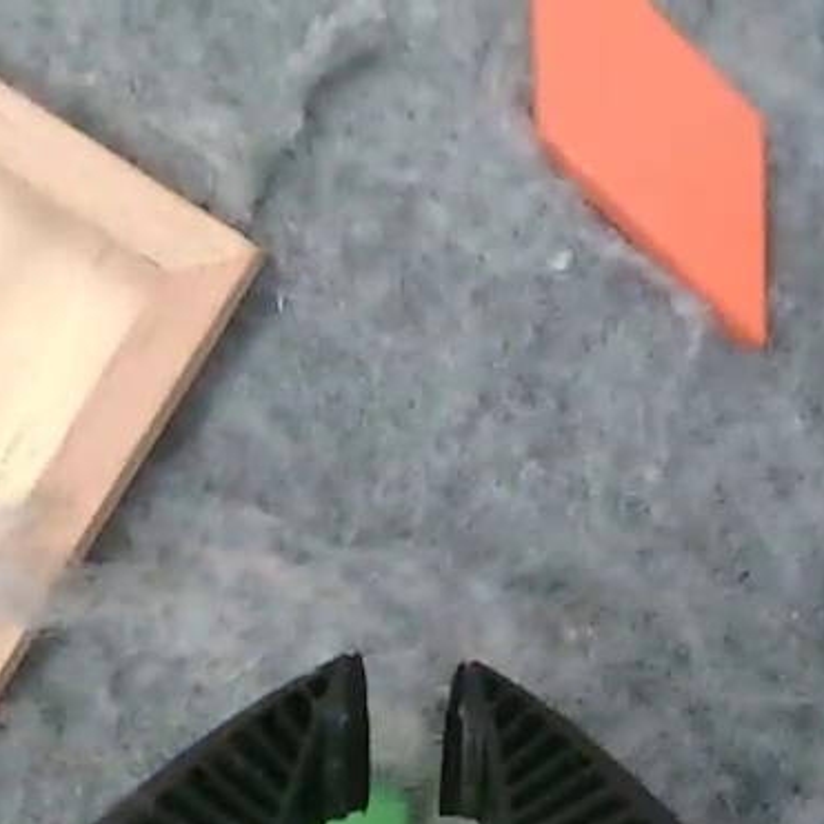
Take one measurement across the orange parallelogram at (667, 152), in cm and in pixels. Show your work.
True size ≈ 2.7 cm
Endpoints: (605, 212), (733, 89)
Size in the image = √((733 − 605)² + (212 − 89)²) = 178 px
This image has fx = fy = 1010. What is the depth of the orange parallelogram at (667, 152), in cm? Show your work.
Depth = focal length × true size / size in the image = 1010 × 2.7 / 178 = 15.3 cm
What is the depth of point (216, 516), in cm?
15.7
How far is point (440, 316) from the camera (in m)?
0.16
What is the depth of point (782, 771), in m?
0.17
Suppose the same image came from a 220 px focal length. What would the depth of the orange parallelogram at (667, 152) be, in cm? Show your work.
Depth = focal length × true size / size in the image = 220 × 2.7 / 178 = 3.3 cm
